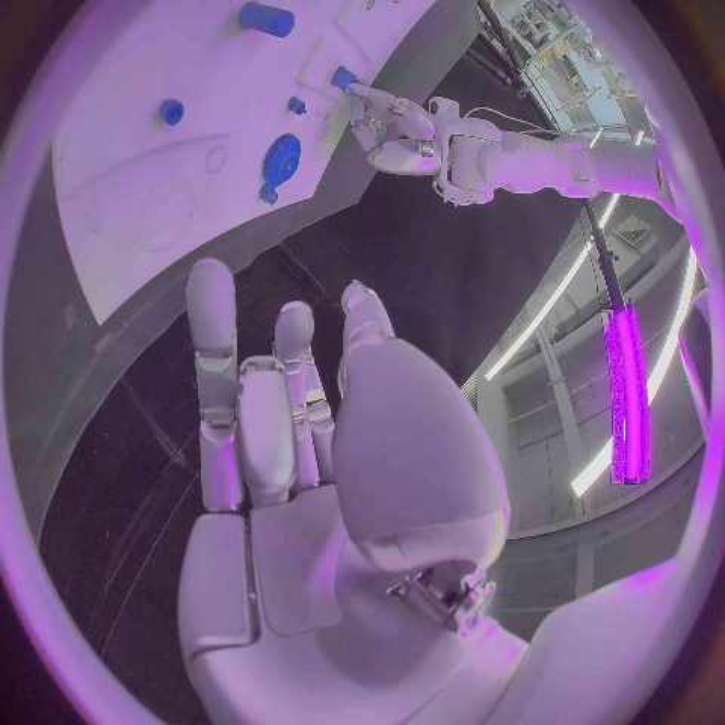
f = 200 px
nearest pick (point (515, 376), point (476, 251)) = point (476, 251)
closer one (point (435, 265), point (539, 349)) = point (435, 265)
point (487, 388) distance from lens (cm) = 207
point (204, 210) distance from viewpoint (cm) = 17
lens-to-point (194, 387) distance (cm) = 61
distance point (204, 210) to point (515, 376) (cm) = 330
